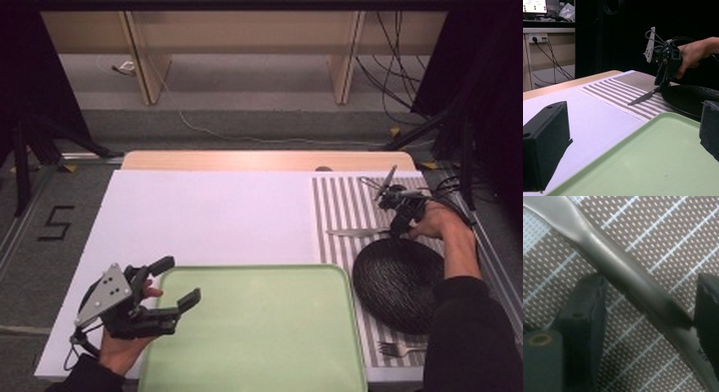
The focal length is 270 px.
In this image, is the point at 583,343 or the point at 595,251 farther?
the point at 595,251

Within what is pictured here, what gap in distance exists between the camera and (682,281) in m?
0.112

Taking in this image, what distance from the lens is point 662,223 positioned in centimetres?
10.3

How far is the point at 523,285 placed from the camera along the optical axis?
10.0cm

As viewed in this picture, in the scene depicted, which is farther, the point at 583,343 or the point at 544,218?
the point at 544,218

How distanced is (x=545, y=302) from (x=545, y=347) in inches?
1.71

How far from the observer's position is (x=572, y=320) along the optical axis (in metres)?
0.066

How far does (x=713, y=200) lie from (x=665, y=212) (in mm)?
21

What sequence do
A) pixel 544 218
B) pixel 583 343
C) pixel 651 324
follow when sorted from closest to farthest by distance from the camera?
pixel 583 343
pixel 544 218
pixel 651 324

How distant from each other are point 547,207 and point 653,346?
0.070 metres

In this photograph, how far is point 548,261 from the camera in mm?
99

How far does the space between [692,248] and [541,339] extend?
7.1 centimetres

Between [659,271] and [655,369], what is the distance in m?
0.044

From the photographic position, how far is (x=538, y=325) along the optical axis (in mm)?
105

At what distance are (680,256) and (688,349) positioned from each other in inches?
1.51

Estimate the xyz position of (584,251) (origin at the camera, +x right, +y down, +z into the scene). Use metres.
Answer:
(-0.013, -0.016, 0.098)

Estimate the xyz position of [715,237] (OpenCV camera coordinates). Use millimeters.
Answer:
(39, -23, 109)

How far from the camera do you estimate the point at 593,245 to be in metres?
0.099

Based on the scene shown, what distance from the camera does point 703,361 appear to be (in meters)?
0.109

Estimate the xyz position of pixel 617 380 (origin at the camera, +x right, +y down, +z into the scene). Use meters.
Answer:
(-0.001, 0.037, 0.119)

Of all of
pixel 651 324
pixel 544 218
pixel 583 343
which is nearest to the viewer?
pixel 583 343

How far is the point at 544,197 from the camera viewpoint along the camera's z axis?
91mm
